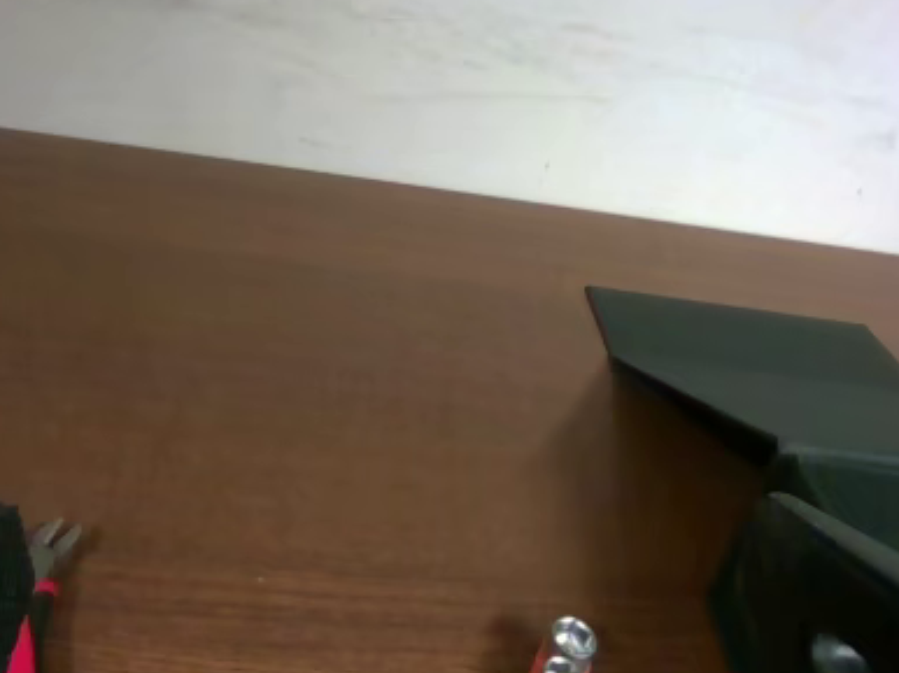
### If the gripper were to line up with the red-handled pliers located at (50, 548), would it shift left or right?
Left, that's it.

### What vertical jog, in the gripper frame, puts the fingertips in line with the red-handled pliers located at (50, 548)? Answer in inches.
Target offset 5.4 inches down.

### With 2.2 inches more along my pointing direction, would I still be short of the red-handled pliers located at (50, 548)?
yes

